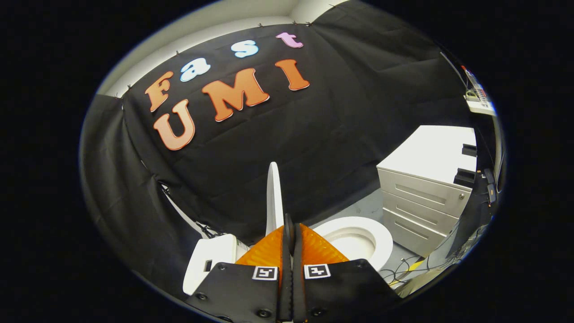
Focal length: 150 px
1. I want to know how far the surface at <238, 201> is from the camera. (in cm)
112.9 cm
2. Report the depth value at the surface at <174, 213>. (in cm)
91.4 cm
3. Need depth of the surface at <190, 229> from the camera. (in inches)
40.5 in
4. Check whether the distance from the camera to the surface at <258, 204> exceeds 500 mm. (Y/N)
Y
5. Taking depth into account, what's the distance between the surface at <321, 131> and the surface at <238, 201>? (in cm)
91.5 cm
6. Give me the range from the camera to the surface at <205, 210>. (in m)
1.158 m
